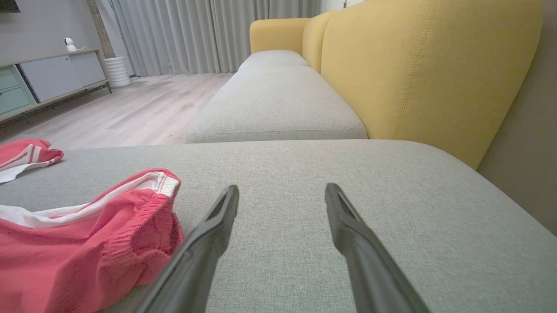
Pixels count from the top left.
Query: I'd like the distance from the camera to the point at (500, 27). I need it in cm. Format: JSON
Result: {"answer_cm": 41}
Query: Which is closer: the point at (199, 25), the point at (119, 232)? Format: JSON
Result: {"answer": "point at (119, 232)"}
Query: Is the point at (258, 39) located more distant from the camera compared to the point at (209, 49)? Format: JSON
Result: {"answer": false}
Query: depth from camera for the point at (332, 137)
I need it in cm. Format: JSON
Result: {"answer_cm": 61}
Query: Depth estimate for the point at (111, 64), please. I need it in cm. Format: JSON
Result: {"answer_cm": 265}
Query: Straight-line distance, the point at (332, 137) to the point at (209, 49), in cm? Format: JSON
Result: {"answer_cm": 353}
